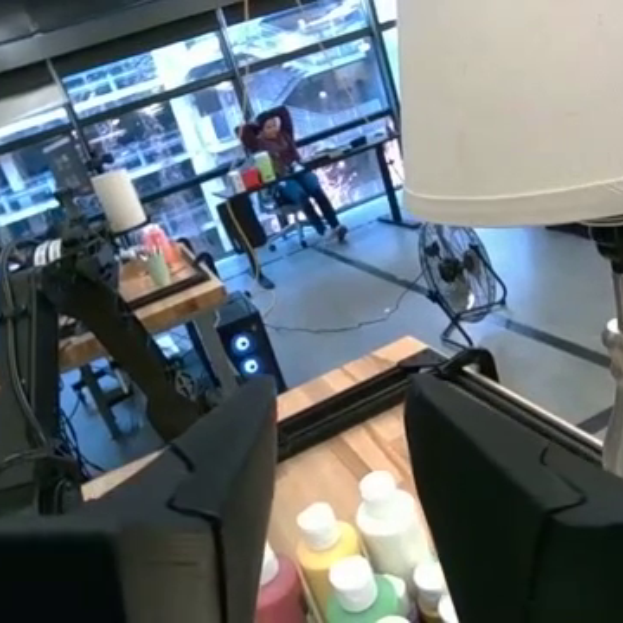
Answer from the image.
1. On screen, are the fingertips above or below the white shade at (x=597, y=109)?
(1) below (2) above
1
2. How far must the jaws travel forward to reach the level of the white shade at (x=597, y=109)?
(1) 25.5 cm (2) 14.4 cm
2
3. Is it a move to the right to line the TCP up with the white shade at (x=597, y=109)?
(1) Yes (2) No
1
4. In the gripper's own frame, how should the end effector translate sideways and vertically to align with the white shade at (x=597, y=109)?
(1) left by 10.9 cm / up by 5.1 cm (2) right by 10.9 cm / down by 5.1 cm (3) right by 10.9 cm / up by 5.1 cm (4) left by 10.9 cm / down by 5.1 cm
3
